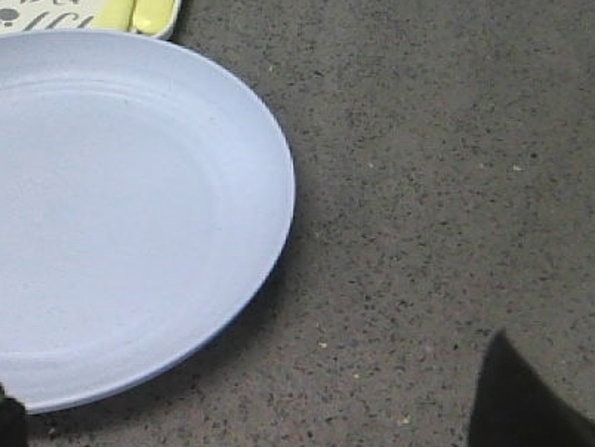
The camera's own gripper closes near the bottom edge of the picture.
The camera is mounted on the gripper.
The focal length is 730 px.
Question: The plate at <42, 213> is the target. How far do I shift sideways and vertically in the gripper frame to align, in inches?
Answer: Move 3.7 inches to the left and 1.8 inches down.

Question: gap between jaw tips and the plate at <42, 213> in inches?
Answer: The gap is 10.0 inches.

